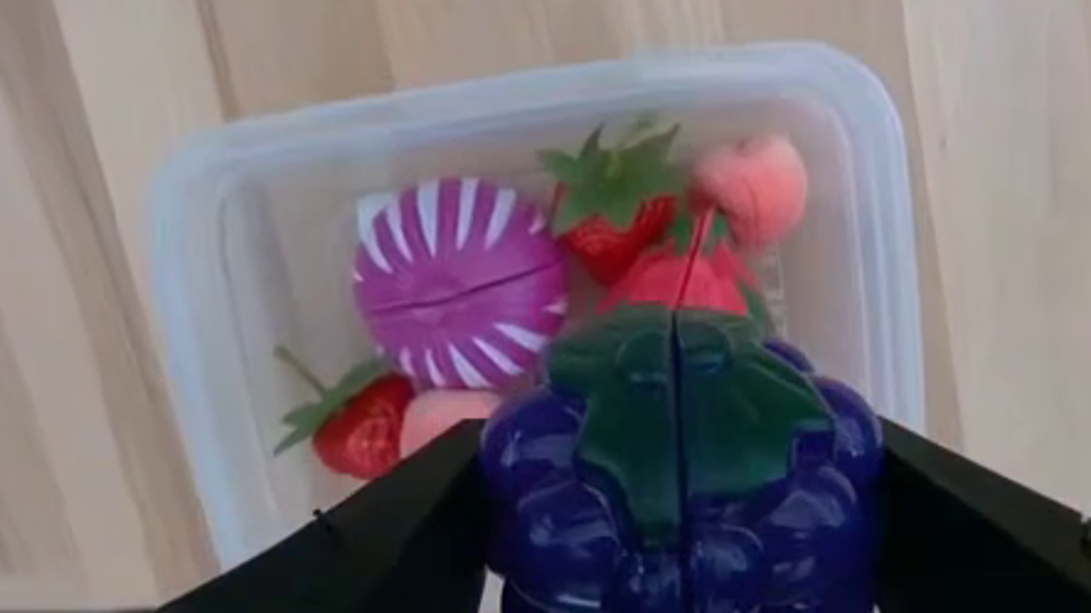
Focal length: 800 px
Compared with the tupperware located at (740,92), does the purple fruit located at (459,262) have more room between it and the photo's bottom edge?
(A) no (B) yes
A
If you convert top-origin pixel y to y-up coordinates using y' = height - y, which has the larger y', the purple fruit located at (459,262) or the tupperware located at (740,92)?
(A) the purple fruit (B) the tupperware
B
